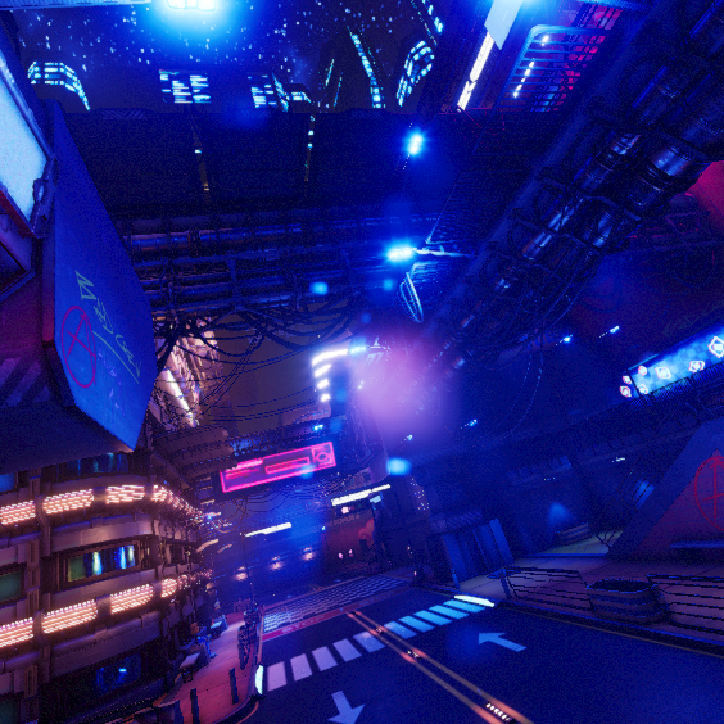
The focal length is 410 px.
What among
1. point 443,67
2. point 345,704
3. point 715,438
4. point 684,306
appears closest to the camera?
point 345,704

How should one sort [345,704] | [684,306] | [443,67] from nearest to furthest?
[345,704], [684,306], [443,67]

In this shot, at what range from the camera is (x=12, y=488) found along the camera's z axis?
18.9 m

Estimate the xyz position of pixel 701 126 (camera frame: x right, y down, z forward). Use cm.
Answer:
(783, -544, 971)

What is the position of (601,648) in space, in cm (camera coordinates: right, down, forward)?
(654, 786, 1136)

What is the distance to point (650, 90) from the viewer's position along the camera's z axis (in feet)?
31.3

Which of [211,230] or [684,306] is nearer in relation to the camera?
[211,230]

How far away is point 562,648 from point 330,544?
56382mm

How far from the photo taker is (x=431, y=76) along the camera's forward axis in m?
45.2

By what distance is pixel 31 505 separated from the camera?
17.8 metres

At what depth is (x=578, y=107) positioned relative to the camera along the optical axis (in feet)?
33.2

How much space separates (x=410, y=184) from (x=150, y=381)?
15.3m

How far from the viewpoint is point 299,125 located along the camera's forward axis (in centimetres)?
1586

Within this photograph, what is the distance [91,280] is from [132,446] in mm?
3641

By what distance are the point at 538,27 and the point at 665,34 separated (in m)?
3.06

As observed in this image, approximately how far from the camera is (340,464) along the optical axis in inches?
1827

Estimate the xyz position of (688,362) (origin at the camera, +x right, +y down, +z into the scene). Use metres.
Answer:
(21.61, 0.04, 27.73)

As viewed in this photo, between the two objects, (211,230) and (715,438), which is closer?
(715,438)

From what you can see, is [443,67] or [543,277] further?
[443,67]

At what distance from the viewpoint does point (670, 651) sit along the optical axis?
33.4 ft

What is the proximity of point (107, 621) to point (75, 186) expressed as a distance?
1869 cm

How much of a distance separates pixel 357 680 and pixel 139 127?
20623 mm

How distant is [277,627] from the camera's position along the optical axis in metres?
28.4
